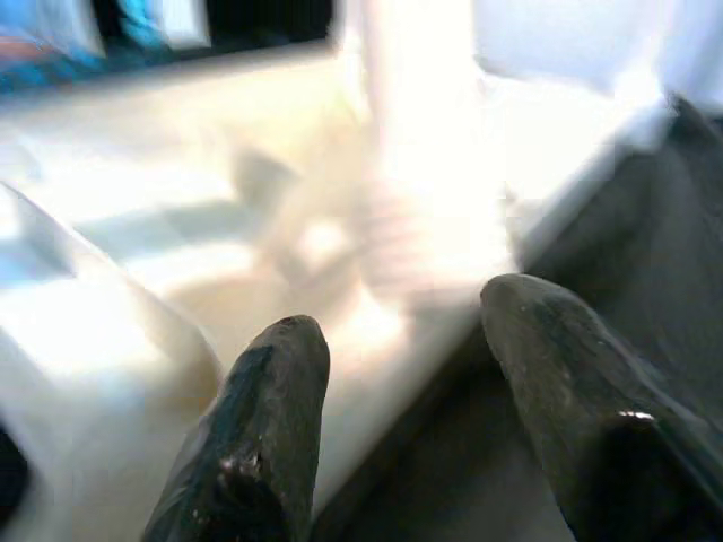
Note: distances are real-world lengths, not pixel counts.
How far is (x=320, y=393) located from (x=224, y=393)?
1.01 inches

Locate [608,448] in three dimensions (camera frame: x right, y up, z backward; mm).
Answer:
(31, -23, -58)

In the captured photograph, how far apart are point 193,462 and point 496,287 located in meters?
0.07

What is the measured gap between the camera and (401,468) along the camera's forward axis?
6.34 inches

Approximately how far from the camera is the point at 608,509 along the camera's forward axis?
60mm

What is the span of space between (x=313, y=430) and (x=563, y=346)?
1.71 inches

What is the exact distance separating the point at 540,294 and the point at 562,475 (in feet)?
0.10

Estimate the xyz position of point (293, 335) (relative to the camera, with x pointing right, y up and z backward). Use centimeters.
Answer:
(-1.3, -1.3, -8.5)

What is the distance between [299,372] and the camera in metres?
0.08

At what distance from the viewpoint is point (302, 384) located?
0.08 m

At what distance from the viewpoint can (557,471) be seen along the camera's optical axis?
0.07 metres

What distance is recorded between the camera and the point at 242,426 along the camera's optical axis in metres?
0.06

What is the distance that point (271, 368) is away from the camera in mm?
72

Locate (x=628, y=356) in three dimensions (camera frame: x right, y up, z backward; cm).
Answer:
(3.9, -1.3, -6.6)

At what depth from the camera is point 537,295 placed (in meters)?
0.08

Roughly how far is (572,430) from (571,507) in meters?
0.01

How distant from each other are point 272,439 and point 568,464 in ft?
0.14

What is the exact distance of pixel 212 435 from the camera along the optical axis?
0.200ft
